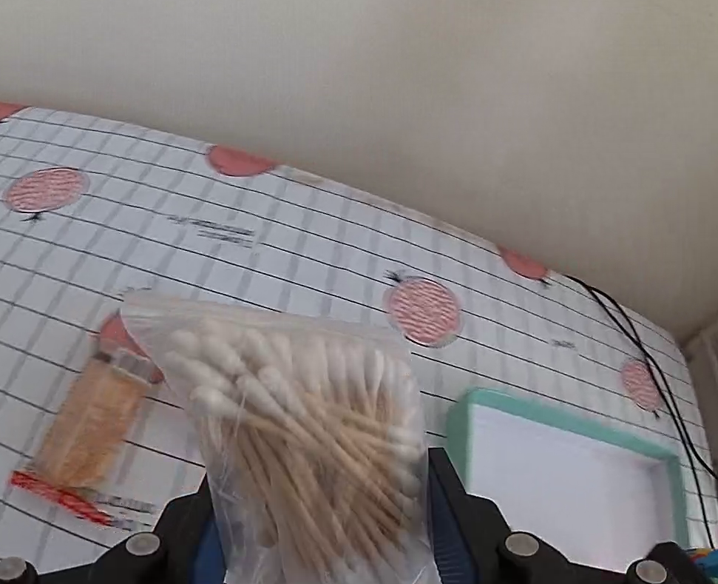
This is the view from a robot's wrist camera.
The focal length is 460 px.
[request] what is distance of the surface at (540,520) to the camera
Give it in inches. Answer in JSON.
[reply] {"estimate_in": 10.2}
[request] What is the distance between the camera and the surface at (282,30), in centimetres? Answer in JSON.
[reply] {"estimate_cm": 37.6}
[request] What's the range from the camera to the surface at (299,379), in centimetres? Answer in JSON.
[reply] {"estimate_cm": 11.4}
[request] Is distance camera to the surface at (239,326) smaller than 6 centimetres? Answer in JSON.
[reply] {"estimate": false}
